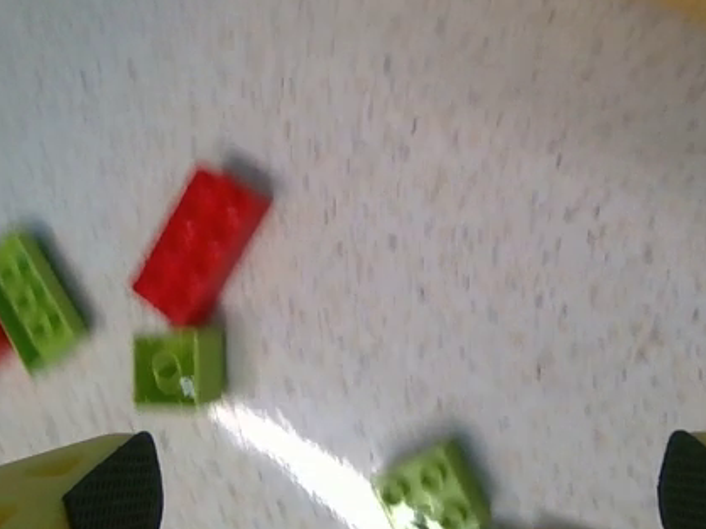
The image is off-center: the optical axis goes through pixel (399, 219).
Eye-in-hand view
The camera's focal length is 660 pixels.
Q: What is the camera-relative position of the small green square, in cm, with the axes x right, y down, z forward?
A: (-9.1, 5.9, 27.1)
